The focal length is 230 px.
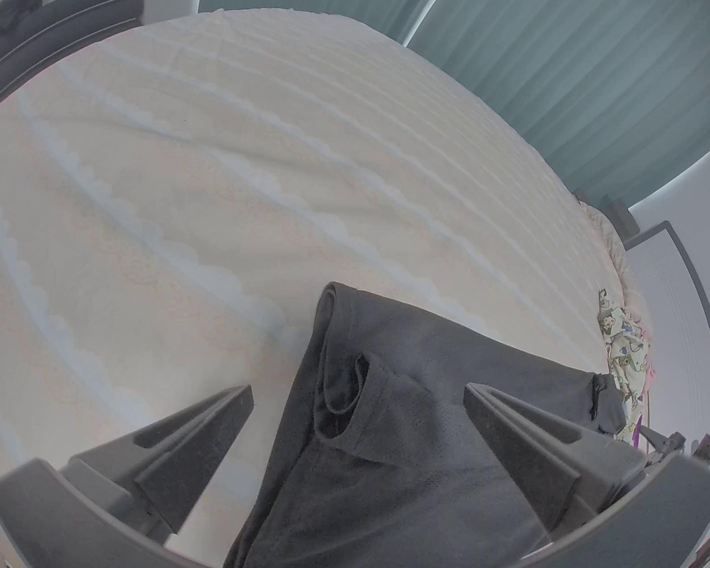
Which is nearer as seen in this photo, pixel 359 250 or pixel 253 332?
pixel 253 332

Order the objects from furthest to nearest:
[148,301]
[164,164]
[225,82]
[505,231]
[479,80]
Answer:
[479,80] → [505,231] → [225,82] → [164,164] → [148,301]

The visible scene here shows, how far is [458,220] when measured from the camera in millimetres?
232

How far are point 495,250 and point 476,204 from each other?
0.222ft

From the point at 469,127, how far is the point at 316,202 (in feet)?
1.60

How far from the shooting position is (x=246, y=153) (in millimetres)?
153

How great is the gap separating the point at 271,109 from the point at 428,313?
23.5cm

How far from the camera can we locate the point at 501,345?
0.18 meters

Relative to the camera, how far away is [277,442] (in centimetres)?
9.5

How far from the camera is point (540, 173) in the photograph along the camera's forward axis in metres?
0.61

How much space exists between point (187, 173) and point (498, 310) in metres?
0.28

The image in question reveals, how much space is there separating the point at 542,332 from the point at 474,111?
675mm

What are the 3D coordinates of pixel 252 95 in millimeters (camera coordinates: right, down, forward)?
(-107, -194, 184)

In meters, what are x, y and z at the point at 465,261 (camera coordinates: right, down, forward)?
(0.107, -0.021, 0.209)

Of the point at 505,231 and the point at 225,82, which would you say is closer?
the point at 225,82

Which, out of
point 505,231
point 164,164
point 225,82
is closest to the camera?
point 164,164

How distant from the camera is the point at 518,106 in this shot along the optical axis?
89.7cm

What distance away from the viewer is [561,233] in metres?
0.43

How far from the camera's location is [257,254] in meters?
0.13

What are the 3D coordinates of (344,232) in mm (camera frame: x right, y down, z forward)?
(-8, -36, 162)

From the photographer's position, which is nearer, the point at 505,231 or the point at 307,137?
the point at 307,137

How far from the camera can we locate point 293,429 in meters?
0.10

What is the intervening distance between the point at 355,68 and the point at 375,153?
0.28 metres
